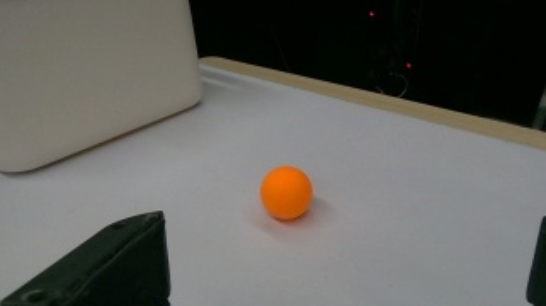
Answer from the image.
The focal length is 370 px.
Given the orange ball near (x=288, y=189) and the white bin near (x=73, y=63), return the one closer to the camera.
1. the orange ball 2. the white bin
1. the orange ball

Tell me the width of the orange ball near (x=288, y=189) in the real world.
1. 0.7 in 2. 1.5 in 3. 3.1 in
2. 1.5 in

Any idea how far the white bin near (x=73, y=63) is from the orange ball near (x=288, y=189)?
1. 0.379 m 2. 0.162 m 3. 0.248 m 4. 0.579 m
3. 0.248 m

